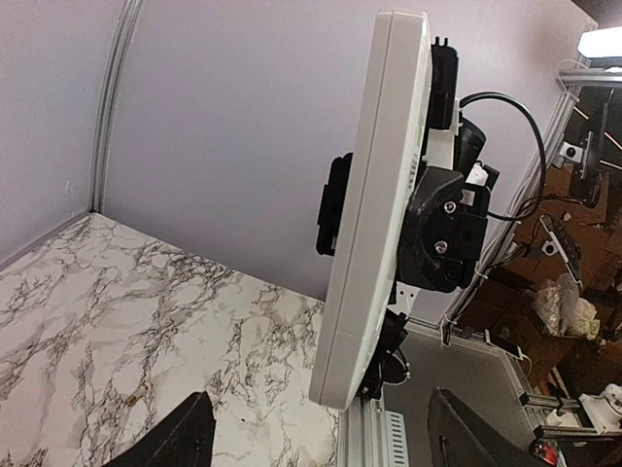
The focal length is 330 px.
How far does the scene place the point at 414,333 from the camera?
30.91 inches

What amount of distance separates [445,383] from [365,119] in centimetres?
71.8

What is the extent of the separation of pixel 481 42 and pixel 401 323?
0.601 m

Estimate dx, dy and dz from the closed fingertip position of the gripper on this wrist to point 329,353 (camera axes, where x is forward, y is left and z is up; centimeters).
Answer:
(1.1, -0.3, 1.6)

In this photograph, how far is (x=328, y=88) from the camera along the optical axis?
2.077 ft

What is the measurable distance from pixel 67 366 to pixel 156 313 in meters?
0.203

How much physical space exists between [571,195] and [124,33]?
1.125 m

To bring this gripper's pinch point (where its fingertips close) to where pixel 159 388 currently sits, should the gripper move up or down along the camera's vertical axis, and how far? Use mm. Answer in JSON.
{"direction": "down", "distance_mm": 170}

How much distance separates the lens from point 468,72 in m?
0.586

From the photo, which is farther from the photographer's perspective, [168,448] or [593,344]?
[593,344]

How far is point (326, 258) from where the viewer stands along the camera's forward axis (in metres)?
0.778

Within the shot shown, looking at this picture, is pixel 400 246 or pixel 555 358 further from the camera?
pixel 555 358

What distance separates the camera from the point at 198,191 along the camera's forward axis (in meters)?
0.747

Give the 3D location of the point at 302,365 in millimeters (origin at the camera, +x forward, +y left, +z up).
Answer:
(579, 27, -231)

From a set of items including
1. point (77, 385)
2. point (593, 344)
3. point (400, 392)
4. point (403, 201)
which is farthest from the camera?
point (593, 344)

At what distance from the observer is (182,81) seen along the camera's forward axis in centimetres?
64.7

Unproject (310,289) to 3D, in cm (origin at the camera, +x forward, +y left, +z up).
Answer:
(81.7, 1.7, -12.2)

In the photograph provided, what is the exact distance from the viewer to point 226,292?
683 millimetres

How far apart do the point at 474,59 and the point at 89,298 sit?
0.908 m

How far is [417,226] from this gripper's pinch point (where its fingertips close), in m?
0.076

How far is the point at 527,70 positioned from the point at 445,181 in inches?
26.72

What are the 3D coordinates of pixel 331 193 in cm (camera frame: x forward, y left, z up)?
(20.7, -0.9, 3.0)

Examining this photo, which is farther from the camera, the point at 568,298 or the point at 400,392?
the point at 568,298

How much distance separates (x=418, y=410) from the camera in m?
0.560

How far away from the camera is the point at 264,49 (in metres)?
0.609

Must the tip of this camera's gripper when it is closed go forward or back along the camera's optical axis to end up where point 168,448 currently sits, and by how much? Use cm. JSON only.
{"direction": "back", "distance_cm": 3.0}

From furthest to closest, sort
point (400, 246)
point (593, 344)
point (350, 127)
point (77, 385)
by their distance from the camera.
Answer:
point (593, 344), point (350, 127), point (77, 385), point (400, 246)
